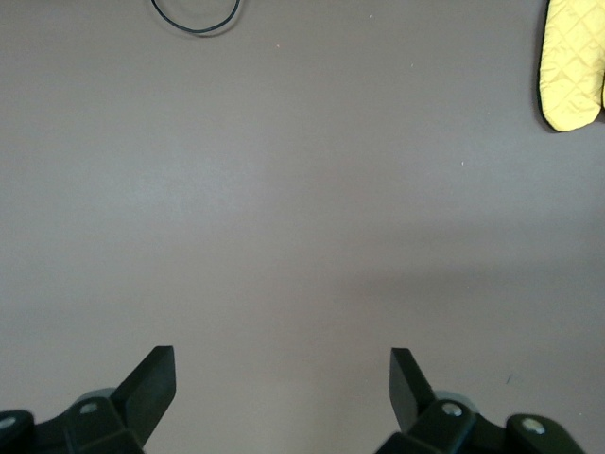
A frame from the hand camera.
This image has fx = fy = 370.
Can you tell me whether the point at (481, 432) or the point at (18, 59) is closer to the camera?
The point at (481, 432).
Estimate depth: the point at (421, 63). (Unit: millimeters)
~590 millimetres.
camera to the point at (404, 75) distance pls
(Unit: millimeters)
~592 millimetres.
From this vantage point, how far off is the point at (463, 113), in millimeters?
~595 millimetres.
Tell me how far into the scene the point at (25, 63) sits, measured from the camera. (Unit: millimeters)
~595 millimetres.
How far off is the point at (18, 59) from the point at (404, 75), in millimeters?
~629 millimetres.
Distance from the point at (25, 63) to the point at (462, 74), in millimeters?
~714 millimetres.
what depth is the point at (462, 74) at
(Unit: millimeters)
~591 millimetres.
